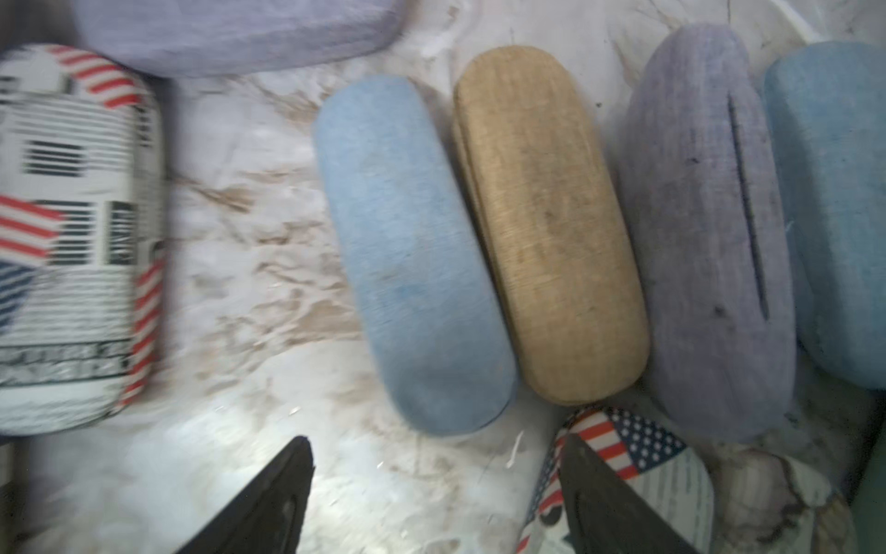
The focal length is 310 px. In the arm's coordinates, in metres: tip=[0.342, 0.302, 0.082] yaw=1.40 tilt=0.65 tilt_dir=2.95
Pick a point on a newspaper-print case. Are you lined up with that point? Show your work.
Newspaper-print case: pixel (81, 148)
Going straight down, the gripper lands at: (437, 422)
Offset right in the picture ≈ -0.159 m
Offset up in the picture ≈ 0.108 m
Picture right, in the arm's axes = (cos(yaw), sin(yaw)) = (cos(1.40), sin(1.40)) = (0.170, 0.985)
Picture up, in the arm's axes = (-sin(yaw), cos(yaw)) = (-0.985, 0.170)
Move = offset right · picture right + offset up · picture up = -0.159 · (0.170, 0.985) + 0.108 · (-0.985, 0.170) = (-0.133, -0.138) m
Target = tip + move = (0.342, 0.302) + (-0.133, -0.138) = (0.209, 0.164) m
Length of the move = √((-0.133)² + (-0.138)²) = 0.192 m
Lined up (within 0.02 m)? 0.192 ≥ 0.02, so no
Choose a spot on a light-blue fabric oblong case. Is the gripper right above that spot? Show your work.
Light-blue fabric oblong case: pixel (435, 329)
Going straight down, the gripper lands at: (437, 422)
Offset right in the picture ≈ -0.001 m
Offset up in the picture ≈ 0.035 m
Picture right, in the arm's axes = (cos(yaw), sin(yaw)) = (cos(1.40), sin(1.40)) = (0.170, 0.985)
Picture up, in the arm's axes = (-sin(yaw), cos(yaw)) = (-0.985, 0.170)
Move = offset right · picture right + offset up · picture up = -0.001 · (0.170, 0.985) + 0.035 · (-0.985, 0.170) = (-0.035, 0.005) m
Target = tip + move = (0.342, 0.302) + (-0.035, 0.005) = (0.307, 0.307) m
Length of the move = √((-0.035)² + 0.005²) = 0.035 m
Lined up (within 0.02 m)? 0.035 ≥ 0.02, so no
